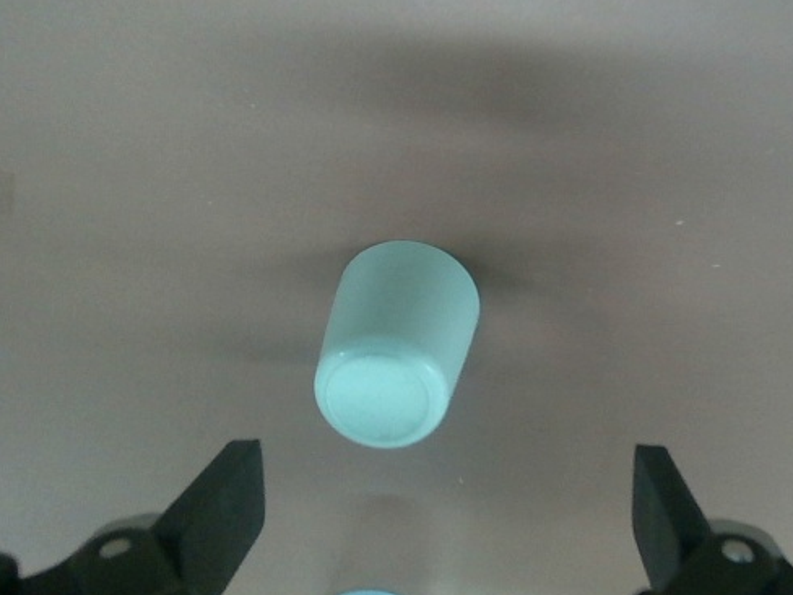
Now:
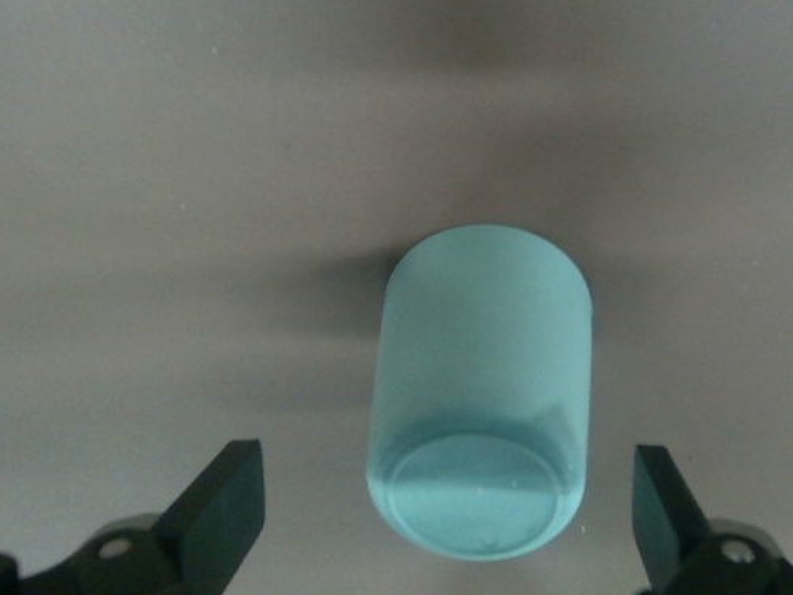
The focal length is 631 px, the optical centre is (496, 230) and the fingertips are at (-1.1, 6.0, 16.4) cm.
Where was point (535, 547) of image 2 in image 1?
[412, 440]
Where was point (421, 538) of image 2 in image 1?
[341, 424]
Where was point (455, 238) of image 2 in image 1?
[393, 248]
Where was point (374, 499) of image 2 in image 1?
[316, 392]
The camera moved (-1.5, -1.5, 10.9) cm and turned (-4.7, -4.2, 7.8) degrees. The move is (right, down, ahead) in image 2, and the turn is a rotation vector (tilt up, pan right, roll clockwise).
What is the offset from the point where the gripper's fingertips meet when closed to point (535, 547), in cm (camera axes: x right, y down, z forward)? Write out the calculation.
In image 1: (412, 440)
Lens distortion: small
Without the rotation = (412, 440) rotated by (4.7, 4.2, -7.8) degrees = (485, 389)
Disparity in y = 389 - 547 = -158 px
Pixels from centre = 389 - 230 = 159 px
Depth = (focal length * move down - pixels from centre * move ahead) / disparity = (631 * (-1.5) - 159 * 10.9) / (-158) = (-946.5 - 1733.1) / (-158) = -2679.6 / (-158) = 17.0 cm
Right of the camera = (x - centre x) * depth / focal length = (535 - 496) * 17.0 / 631 = 1.1 cm
Down from the camera = (y - centre y) * depth / focal length = (547 - 230) * 17.0 / 631 = 8.5 cm
From the fingertips = (right, down, depth) - fingertips = (1.1, 8.5, 17.0) - (-1.1, 6.0, 16.4) = (2.2, 2.5, 0.6) cm
Is that point where the fingertips would close? no
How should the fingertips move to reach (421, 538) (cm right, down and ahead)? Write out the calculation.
In image 1: (341, 424)
Lens distortion: small
Without the rotation = (341, 424) rotated by (4.7, 4.2, -7.8) degrees = (415, 382)
Disparity in y = 382 - 538 = -156 px
Pixels from centre = 382 - 230 = 152 px
Depth = (focal length * move down - pixels from centre * move ahead) / disparity = (631 * (-1.5) - 152 * 10.9) / (-156) = (-946.5 - 1656.8) / (-156) = -2603.3 / (-156) = 16.7 cm
Right of the camera = (x - centre x) * depth / focal length = (421 - 496) * 16.7 / 631 = -2.0 cm
Down from the camera = (y - centre y) * depth / focal length = (538 - 230) * 16.7 / 631 = 8.2 cm
From the fingertips = (right, down, depth) - fingertips = (-2.0, 8.2, 16.7) - (-1.1, 6.0, 16.4) = (-0.9, 2.2, 0.3) cm
Is that point where the fingertips would close? no
